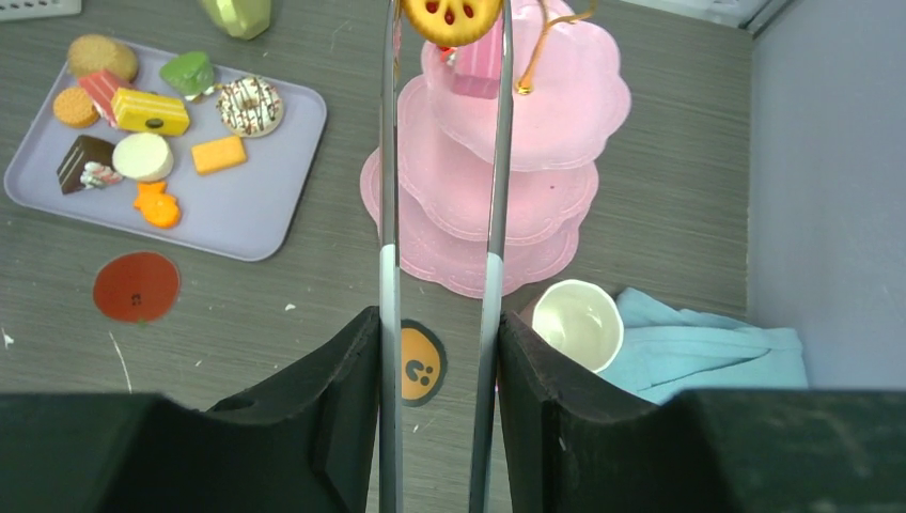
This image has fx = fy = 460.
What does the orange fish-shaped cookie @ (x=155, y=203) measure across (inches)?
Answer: about 1.8 inches
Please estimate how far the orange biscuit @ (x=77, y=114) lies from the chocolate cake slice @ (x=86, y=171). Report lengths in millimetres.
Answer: about 89 millimetres
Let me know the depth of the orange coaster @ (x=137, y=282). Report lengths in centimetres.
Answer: about 48.8 centimetres
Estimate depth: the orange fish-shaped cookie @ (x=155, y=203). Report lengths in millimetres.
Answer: about 492 millimetres
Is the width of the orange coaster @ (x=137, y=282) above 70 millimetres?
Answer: yes
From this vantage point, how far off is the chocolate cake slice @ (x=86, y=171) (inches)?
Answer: about 18.8 inches
